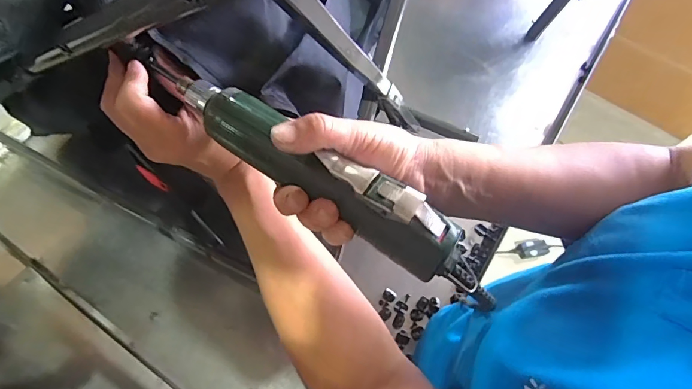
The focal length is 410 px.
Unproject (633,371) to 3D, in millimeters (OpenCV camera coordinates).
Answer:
(127, 79, 182)

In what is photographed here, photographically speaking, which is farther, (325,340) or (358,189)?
(325,340)

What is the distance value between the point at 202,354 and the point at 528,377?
476 mm

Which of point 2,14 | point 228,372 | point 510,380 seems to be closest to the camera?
point 510,380

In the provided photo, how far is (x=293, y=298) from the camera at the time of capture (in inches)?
12.40

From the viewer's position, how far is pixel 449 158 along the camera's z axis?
273 mm

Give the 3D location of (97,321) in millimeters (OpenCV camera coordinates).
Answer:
(-341, 175, 564)

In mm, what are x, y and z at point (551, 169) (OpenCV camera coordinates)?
(150, -18, 300)

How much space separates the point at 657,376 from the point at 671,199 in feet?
0.418

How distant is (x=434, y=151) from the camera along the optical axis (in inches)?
10.63

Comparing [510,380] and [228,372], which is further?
[228,372]

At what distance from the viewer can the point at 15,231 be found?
64.1 centimetres

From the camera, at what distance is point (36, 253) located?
0.620 metres

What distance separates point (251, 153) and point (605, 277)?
22.9 centimetres

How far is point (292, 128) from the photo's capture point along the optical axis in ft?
0.754

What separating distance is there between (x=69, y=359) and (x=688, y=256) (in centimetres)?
63.1

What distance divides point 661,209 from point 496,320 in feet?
0.400

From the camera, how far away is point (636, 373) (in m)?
0.180

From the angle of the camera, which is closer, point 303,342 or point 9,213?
point 303,342

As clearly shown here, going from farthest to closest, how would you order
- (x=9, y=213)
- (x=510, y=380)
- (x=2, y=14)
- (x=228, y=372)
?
(x=9, y=213)
(x=228, y=372)
(x=2, y=14)
(x=510, y=380)

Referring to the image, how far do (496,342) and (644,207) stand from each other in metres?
0.130

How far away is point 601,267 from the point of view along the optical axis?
0.244 meters

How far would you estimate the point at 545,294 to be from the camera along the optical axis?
25.9cm
